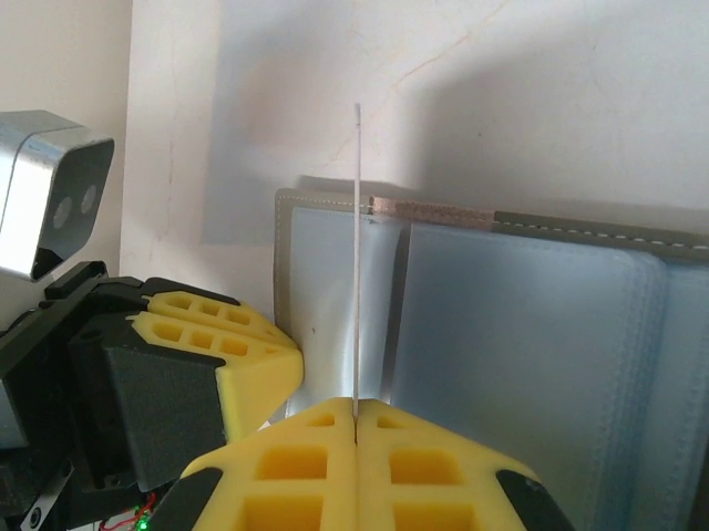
**Distance of the point at 48,389 from the lens?**
I'd say 130 mm.

**From the camera's point of view, which is nearer: the point at 381,142 or the point at 300,276?**
The point at 381,142 is in front.

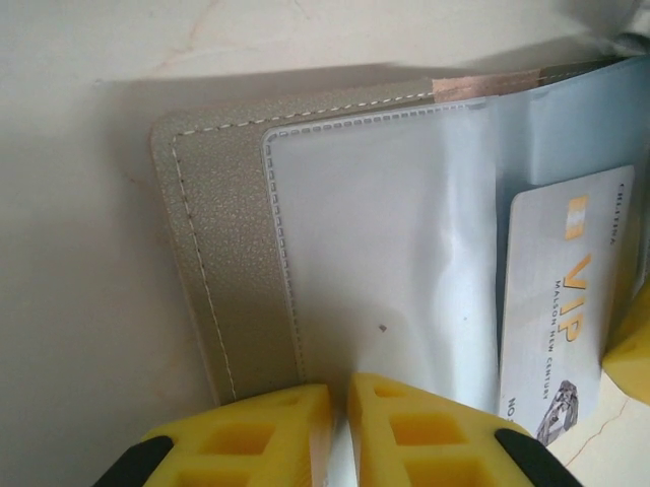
**Distance of the point at 410,21 from the lens?**
I'd say 85 mm.

**From the camera's point of view, which is nearer: the point at 586,347 or the point at 421,221?**
The point at 421,221 is in front.

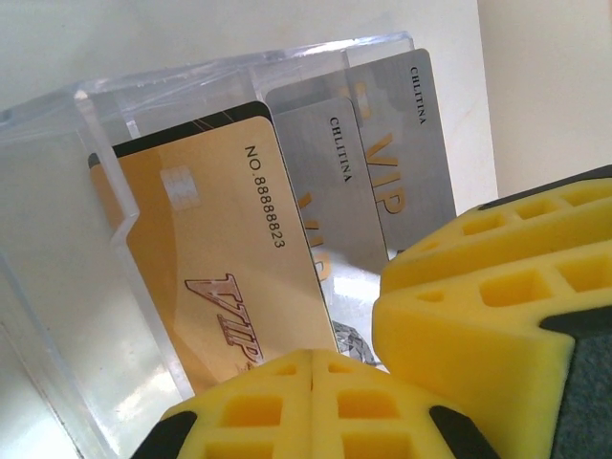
**Distance of the point at 564,225 from the lens?**
I'd say 78 mm.

**From the camera's point of view, which is nearer: the point at 322,336 or the point at 362,389?**
The point at 362,389 is in front.

